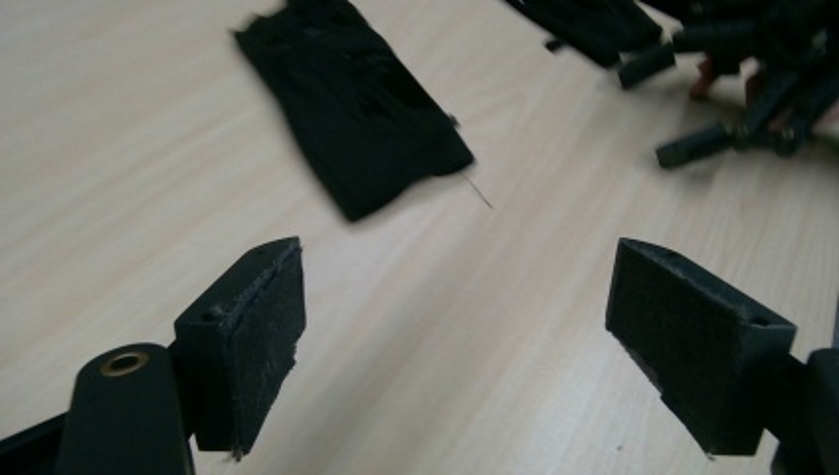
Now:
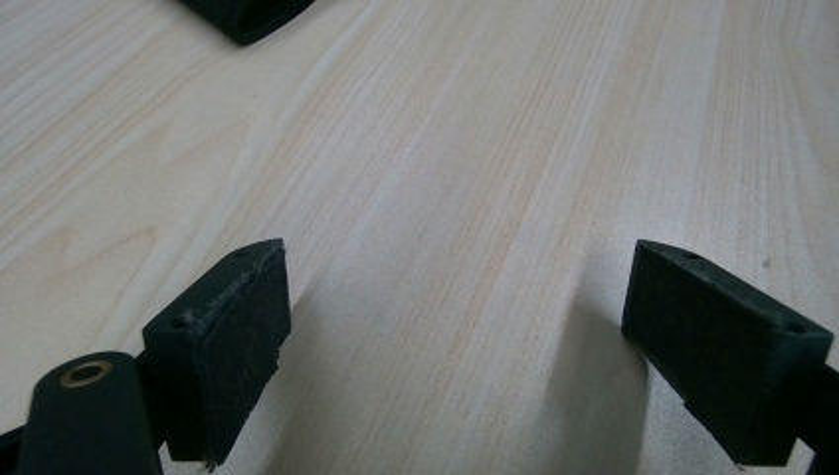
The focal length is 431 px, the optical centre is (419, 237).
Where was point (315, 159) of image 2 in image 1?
[382, 318]
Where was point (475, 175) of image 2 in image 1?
[473, 352]
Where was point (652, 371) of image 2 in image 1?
on the gripper
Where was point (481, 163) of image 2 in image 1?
[478, 345]
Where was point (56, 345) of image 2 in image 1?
hidden
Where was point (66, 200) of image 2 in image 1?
hidden
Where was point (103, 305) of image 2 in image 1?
hidden
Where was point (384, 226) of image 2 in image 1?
[414, 374]
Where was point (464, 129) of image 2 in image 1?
[472, 318]
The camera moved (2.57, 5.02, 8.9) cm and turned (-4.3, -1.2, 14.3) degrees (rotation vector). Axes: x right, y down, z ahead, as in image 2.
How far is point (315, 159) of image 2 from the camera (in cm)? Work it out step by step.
Same point in image 1: (382, 318)
Lens distortion: small
Corrected for the turn = (382, 318) rotated by (4.3, 1.2, -14.3) degrees = (408, 291)
Disparity in y = 291 - 159 = 132 px
Pixels from centre = 291 - 237 = 54 px
Depth = (focal length * move down - pixels from centre * move ahead) / disparity = (431 * 5.02 - 54 * 8.9) / 132 = (2163.62 - 480.6) / 132 = 1683.02 / 132 = 12.8 cm
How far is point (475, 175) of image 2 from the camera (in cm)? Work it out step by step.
Same point in image 1: (473, 352)
Lens distortion: small
Corrected for the turn = (473, 352) rotated by (4.3, 1.2, -14.3) degrees = (504, 301)
Disparity in y = 301 - 175 = 126 px
Pixels from centre = 301 - 237 = 64 px
Depth = (focal length * move down - pixels from centre * move ahead) / disparity = (431 * 5.02 - 64 * 8.9) / 126 = (2163.62 - 569.6) / 126 = 1594.02 / 126 = 12.7 cm
